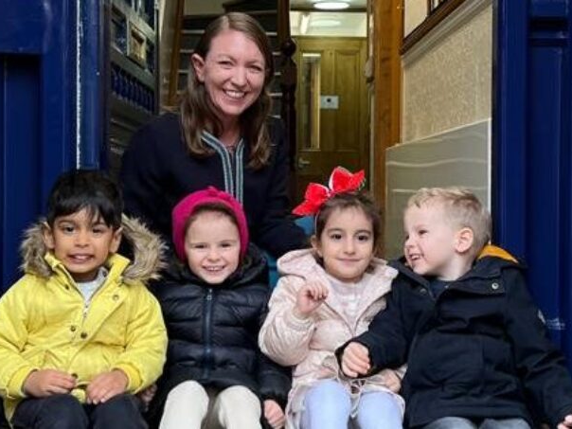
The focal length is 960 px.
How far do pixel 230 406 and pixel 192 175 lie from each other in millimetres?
712

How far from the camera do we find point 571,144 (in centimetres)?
251

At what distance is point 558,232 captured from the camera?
257 cm

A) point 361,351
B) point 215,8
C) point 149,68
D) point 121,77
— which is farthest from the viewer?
point 215,8

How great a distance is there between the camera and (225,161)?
2.64 meters

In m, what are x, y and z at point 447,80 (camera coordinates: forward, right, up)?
(3.62, 0.61, 0.51)

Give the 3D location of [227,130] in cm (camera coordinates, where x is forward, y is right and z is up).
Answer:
(269, -16, 24)

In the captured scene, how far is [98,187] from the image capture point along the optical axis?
7.40 feet

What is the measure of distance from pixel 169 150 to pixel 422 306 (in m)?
0.82

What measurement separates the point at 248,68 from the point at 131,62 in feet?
3.39

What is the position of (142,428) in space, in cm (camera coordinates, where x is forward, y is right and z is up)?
(207, -31, -46)

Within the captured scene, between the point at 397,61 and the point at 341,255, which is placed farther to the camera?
the point at 397,61

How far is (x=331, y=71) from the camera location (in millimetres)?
10892

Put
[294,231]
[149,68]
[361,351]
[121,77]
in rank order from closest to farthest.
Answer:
1. [361,351]
2. [294,231]
3. [121,77]
4. [149,68]

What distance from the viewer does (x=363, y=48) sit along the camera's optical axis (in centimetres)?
1092

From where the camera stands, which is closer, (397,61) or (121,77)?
(121,77)

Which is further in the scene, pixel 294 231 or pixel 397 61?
pixel 397 61

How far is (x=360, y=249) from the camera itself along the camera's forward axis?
92.7 inches

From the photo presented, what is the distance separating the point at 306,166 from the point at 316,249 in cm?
803

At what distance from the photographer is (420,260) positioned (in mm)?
2336

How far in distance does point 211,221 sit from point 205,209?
3cm

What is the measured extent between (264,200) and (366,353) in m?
0.68

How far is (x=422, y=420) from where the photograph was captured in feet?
7.15
